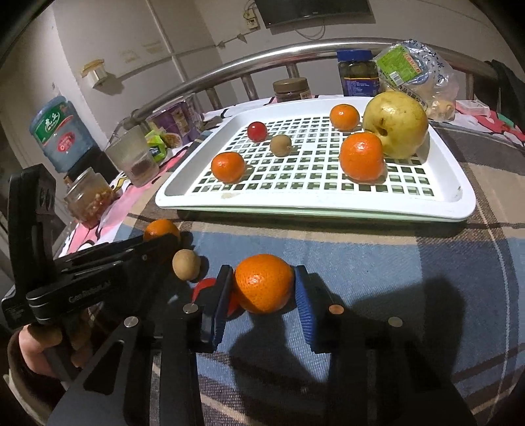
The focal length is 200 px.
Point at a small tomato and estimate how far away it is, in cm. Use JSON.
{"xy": [257, 131], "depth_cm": 26.1}
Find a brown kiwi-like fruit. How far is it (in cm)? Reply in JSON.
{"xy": [281, 145], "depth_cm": 21.7}
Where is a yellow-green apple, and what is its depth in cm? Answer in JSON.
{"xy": [395, 123], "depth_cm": 12.8}
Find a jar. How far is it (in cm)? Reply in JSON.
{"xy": [88, 197], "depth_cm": 30.7}
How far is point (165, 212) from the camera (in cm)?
24.8
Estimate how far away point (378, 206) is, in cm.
10.8
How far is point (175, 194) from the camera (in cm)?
22.7
